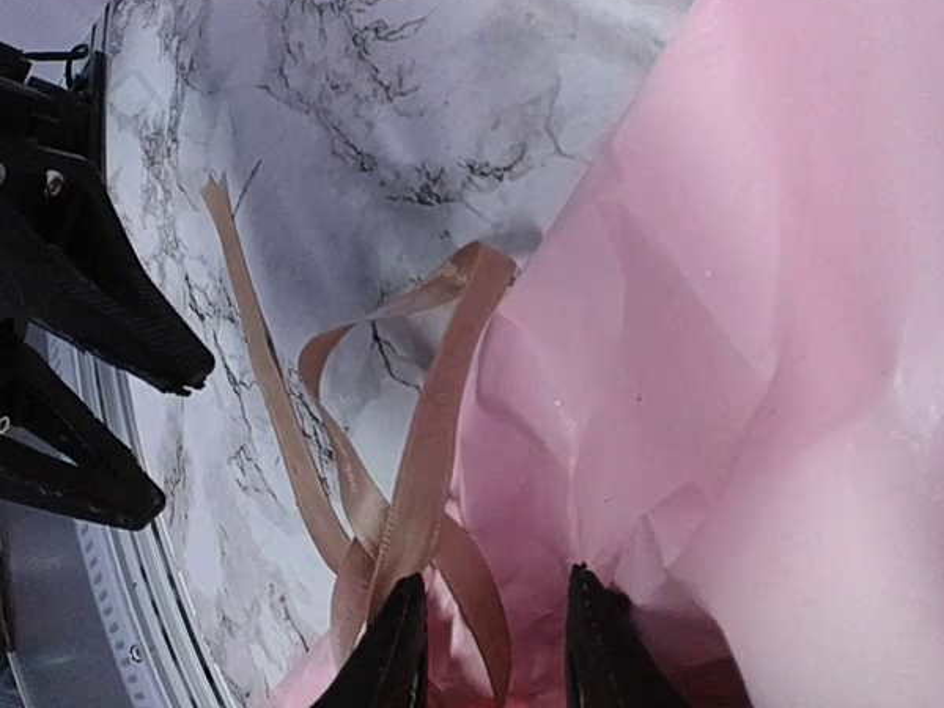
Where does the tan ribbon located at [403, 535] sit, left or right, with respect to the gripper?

Should be left.

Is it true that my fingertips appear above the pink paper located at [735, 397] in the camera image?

Nope.

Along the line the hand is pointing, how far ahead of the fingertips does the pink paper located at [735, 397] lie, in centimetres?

I'd say 2.2 centimetres.

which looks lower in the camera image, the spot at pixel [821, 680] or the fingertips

In the camera image, the spot at pixel [821, 680] appears lower than the fingertips.

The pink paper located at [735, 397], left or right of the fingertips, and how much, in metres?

Roughly 0.047 metres right for the pink paper located at [735, 397].

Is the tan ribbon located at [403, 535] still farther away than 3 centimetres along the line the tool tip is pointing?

nope

